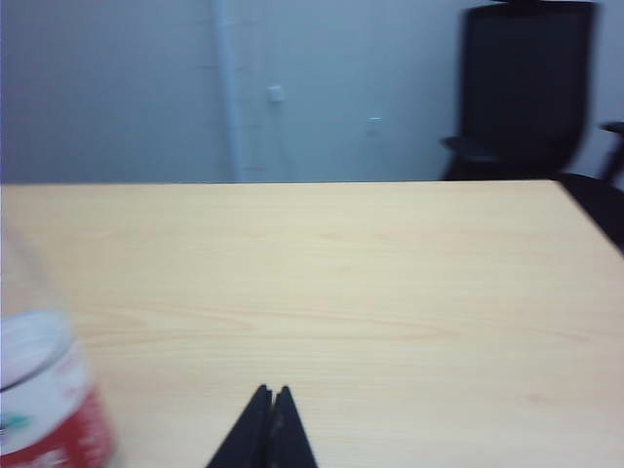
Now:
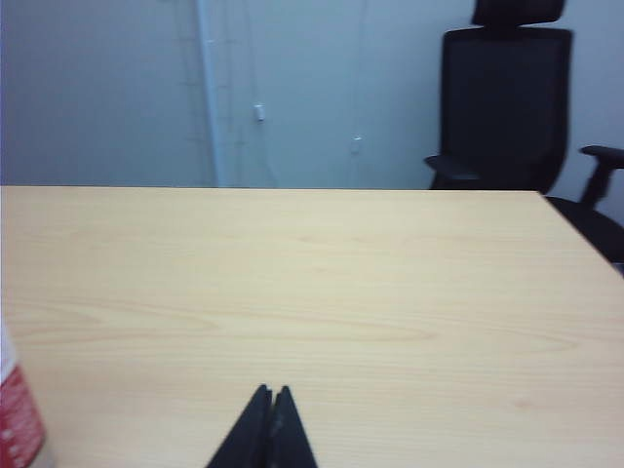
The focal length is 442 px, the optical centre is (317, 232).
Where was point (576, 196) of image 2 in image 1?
[595, 173]
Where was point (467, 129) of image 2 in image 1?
[485, 108]
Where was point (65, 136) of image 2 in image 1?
[86, 122]
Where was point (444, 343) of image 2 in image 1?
[462, 341]
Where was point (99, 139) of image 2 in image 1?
[119, 125]
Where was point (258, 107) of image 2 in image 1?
[274, 89]
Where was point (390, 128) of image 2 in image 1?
[407, 106]
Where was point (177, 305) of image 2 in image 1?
[214, 305]
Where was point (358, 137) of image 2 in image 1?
[374, 117]
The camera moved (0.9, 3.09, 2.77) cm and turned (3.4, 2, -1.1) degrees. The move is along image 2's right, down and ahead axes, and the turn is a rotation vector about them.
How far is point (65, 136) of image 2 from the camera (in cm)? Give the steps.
Match in image 1: (86, 122)
Lens distortion: small
Without the rotation = (86, 122) rotated by (-3.4, -2, 1.1) degrees = (71, 143)
Disparity in y = 143 - 136 = 7 px, too small to triangulate
Estimated depth ~ 195.4 cm
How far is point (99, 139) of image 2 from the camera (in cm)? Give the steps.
Match in image 1: (119, 125)
Lens distortion: small
Without the rotation = (119, 125) rotated by (-3.4, -2, 1.1) degrees = (105, 147)
Disparity in y = 147 - 139 = 8 px, too small to triangulate
Estimated depth ~ 195.3 cm
